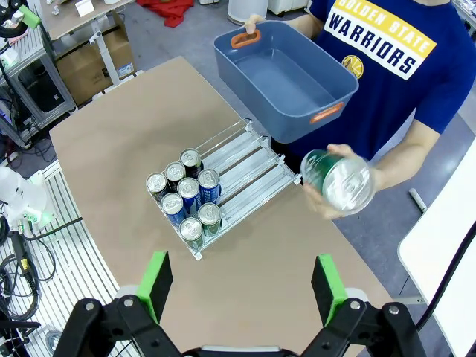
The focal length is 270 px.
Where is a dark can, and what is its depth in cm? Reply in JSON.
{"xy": [187, 189], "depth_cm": 60.8}
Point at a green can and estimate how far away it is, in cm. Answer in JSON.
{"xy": [209, 212], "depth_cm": 59.3}
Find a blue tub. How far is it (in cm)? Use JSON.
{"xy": [291, 85], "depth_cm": 57.3}
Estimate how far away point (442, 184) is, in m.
1.89
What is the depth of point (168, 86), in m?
0.90
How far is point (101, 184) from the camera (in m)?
0.75
